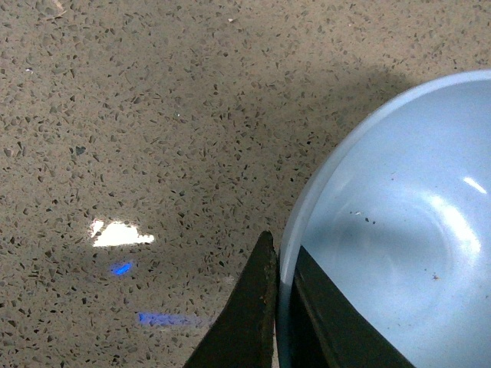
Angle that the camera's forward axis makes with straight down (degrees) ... 14°
